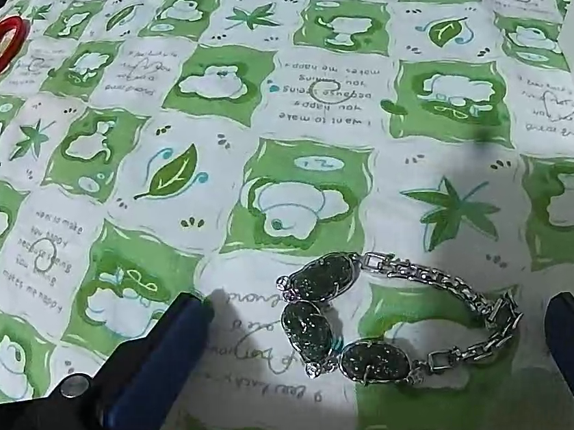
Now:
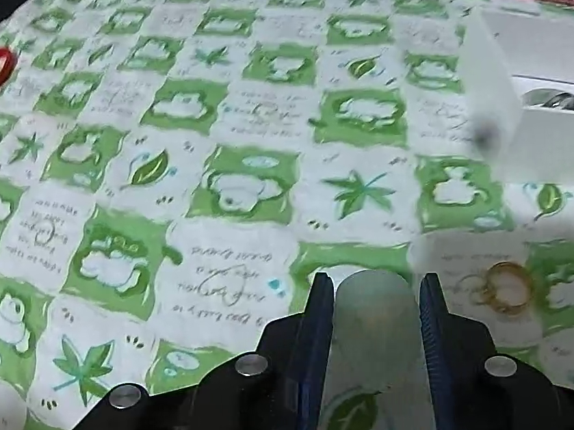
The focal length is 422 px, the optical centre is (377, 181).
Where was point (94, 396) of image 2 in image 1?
out of view
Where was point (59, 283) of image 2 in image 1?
[60, 327]
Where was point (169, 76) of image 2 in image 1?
[200, 43]
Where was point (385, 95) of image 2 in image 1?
[478, 70]
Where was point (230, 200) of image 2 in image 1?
[279, 223]
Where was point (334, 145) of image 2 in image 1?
[417, 141]
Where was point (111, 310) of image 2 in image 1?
hidden
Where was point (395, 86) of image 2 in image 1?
[489, 59]
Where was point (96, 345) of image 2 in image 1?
hidden
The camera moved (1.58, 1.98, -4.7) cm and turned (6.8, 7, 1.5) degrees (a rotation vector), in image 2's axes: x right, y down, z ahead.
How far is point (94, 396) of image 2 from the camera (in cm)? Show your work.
In image 1: out of view, so can't triangulate
Depth by eye: about 10.5 cm
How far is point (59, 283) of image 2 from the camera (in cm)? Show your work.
In image 1: (60, 327)
Lens distortion: too large to triangulate
Depth by eye: about 12.9 cm
